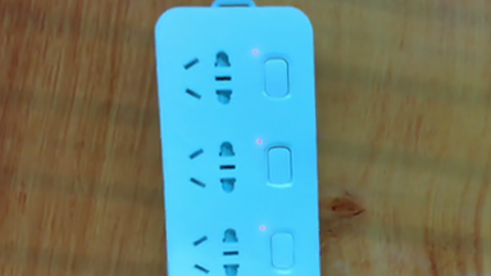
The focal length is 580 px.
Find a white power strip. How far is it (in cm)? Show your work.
Position in the image: (233, 46)
Edge pixels: (165, 181), (316, 173)
Span in pixels = √((316 − 165)² + (181 − 173)²) = 151 px
Real span ≈ 7.3 cm
Distance = focal length × real span / span in pixels = 580 × 7.3 / 151 = 28.0 cm
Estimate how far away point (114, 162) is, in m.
0.303
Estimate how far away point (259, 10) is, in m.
0.275
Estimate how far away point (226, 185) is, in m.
0.282
